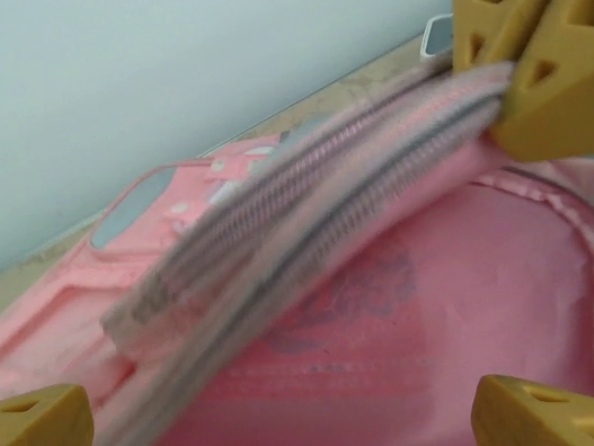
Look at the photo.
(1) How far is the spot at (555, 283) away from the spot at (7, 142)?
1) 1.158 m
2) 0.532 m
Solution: 2
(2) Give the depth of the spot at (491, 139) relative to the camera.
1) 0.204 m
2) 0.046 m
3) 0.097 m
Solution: 3
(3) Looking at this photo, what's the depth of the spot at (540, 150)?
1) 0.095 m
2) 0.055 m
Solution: 1
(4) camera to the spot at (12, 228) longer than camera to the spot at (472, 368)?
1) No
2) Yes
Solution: 2
